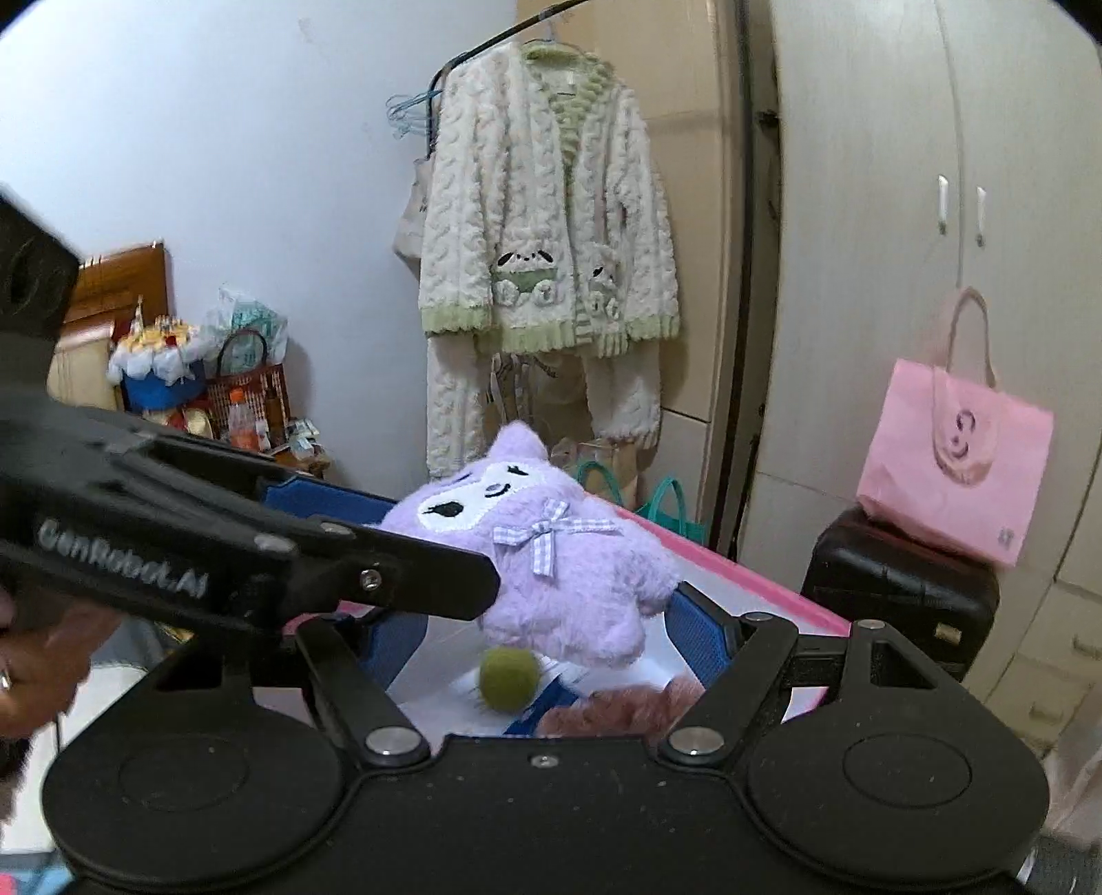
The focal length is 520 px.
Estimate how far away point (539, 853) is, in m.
0.038
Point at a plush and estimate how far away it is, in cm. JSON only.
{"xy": [552, 558], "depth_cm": 13.6}
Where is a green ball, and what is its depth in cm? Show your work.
Position in the image: (508, 679)
Endpoints: (476, 672), (538, 689)
Size in pixels = sqrt((538 - 476)**2 + (689 - 672)**2) = 64 px
True size ~ 4.0 cm
Distance from the camera = focal length * true size / size in pixels = 520 * 4.0 / 64 = 32.5 cm
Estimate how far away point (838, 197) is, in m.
0.699
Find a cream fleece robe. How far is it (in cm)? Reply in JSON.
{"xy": [545, 228], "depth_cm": 85.4}
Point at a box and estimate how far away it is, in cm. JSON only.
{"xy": [758, 586], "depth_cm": 25.8}
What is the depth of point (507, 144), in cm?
77.5
